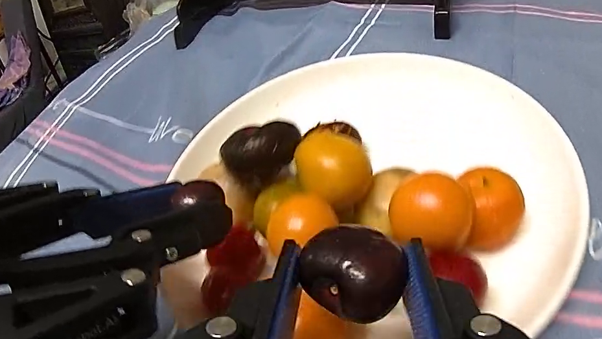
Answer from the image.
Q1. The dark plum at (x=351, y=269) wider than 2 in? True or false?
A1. False.

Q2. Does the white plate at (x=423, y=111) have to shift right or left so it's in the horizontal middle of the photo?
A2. Left.

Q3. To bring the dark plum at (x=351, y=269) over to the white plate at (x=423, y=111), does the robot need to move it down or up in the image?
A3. Up.

